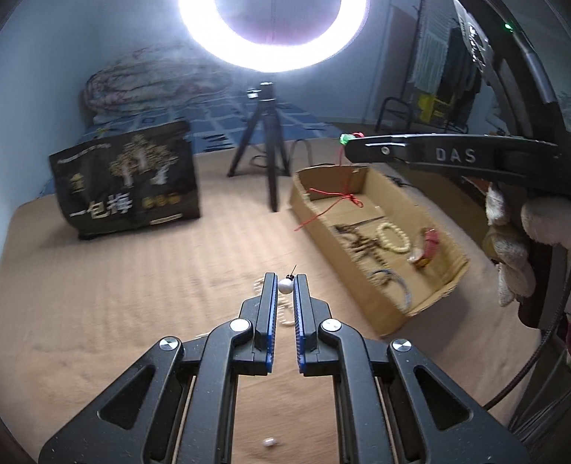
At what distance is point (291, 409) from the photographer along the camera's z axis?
167mm

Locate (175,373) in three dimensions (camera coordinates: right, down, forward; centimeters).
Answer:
(-3.3, 4.3, 5.4)

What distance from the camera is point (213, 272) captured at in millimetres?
269

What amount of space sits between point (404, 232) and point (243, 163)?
0.346m

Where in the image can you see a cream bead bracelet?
(393,236)

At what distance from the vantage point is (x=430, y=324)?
0.240 metres

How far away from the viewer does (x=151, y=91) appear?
2.376 feet

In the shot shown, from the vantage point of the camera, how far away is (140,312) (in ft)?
0.697

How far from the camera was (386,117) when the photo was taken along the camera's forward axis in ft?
6.556

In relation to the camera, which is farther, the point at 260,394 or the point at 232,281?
the point at 232,281

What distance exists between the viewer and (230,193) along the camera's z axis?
38.9 cm

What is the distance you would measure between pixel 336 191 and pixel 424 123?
1959 mm

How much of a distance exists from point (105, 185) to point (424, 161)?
1.158ft

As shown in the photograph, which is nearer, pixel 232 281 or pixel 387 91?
pixel 232 281

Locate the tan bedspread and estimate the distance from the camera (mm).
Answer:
(134, 285), 235 mm

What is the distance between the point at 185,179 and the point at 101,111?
2.843ft

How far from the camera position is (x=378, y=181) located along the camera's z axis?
382 millimetres

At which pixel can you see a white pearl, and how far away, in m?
[285,285], 0.136 m

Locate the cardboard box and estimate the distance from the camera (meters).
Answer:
[361, 274], 0.224 meters

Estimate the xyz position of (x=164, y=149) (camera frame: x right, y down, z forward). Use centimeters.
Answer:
(-15.9, -10.6, 25.7)

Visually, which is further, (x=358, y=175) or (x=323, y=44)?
(x=358, y=175)
